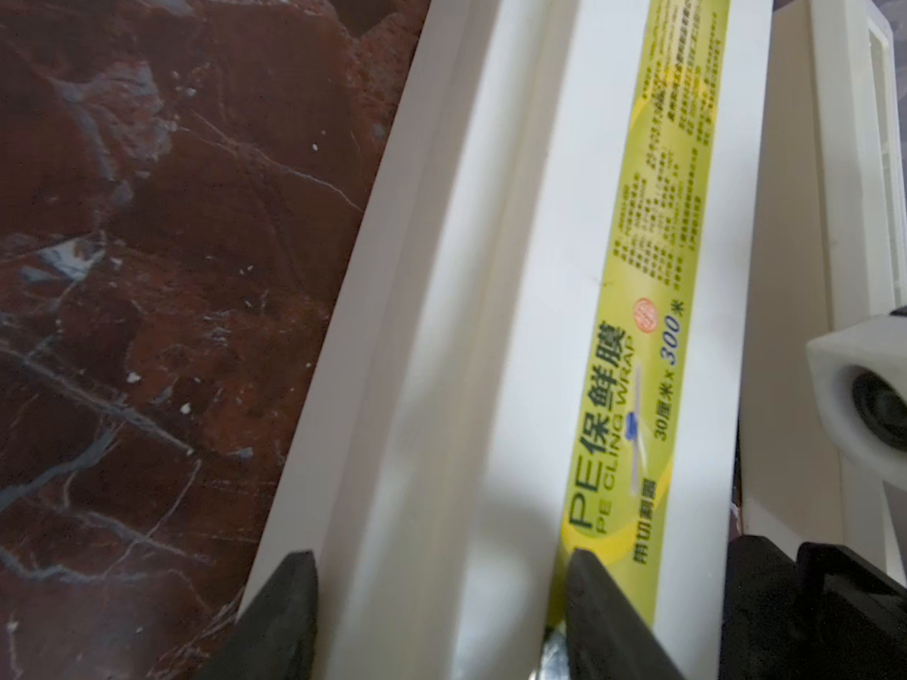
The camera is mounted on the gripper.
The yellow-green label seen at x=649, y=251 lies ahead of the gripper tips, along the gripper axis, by 4.6 centimeters.
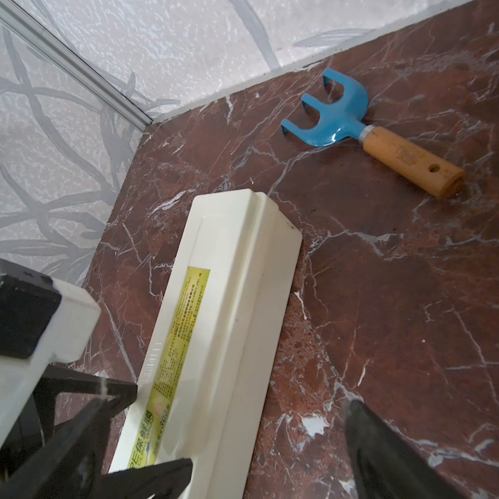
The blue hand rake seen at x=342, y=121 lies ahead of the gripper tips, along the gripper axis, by 23.6 centimeters.
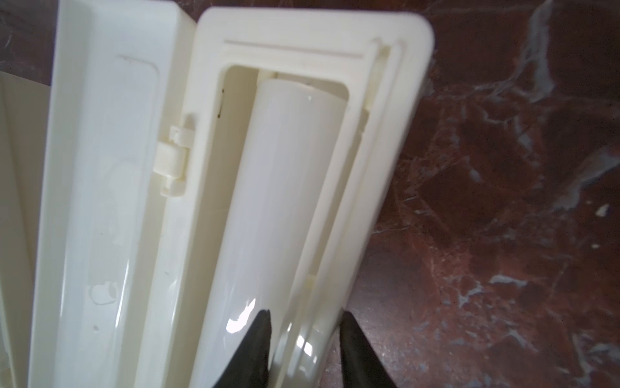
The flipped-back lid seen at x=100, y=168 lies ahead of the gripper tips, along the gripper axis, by 4.3 centimeters.
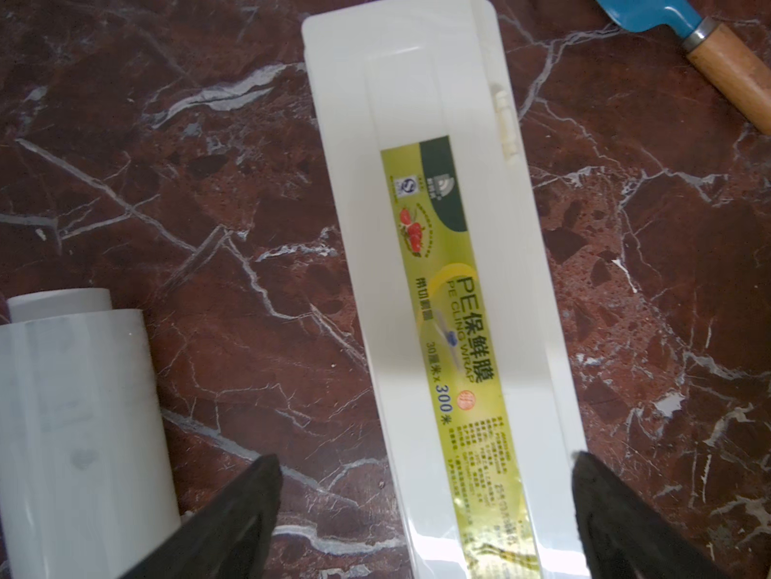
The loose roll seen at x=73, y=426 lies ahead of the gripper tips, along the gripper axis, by 5.7 centimeters.
